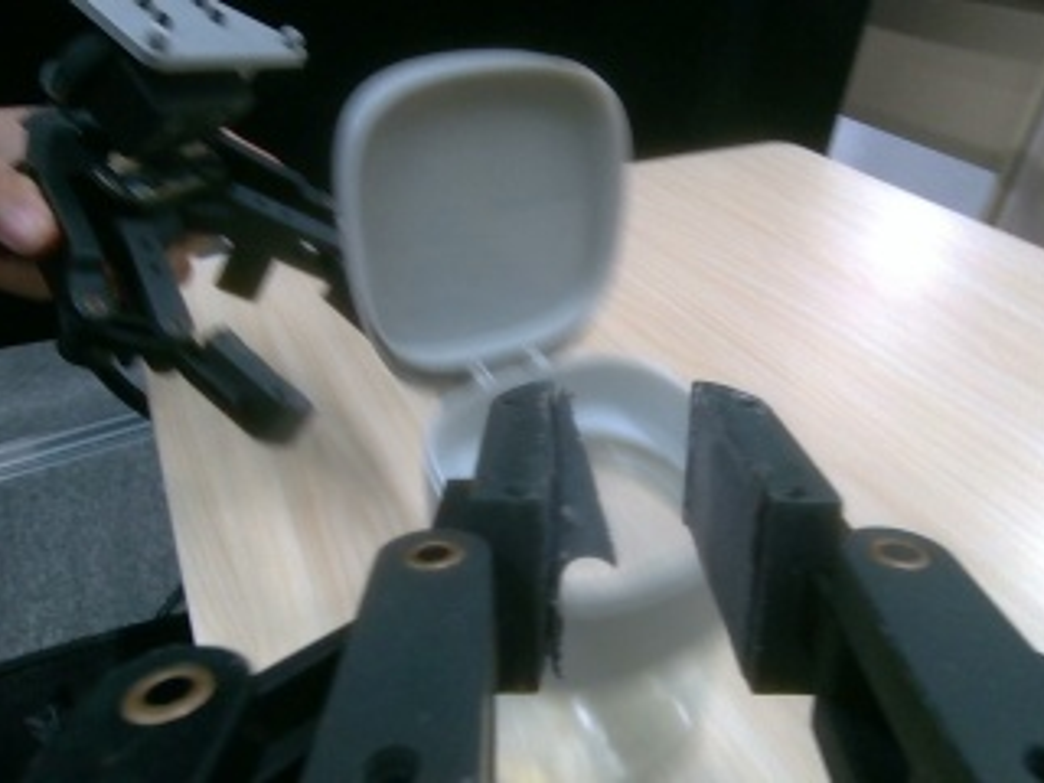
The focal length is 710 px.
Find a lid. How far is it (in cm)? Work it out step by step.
Location: (484, 135)
Edges: (481, 50), (481, 363)
Span in the image = 363 - 50 = 313 px
Physical span ≈ 7.8 cm
Distance from the camera = focal length × physical span / span in the image = 710 × 7.8 / 313 = 17.7 cm
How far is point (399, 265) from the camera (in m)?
0.181
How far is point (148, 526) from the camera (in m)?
0.975
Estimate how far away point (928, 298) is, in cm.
44.9
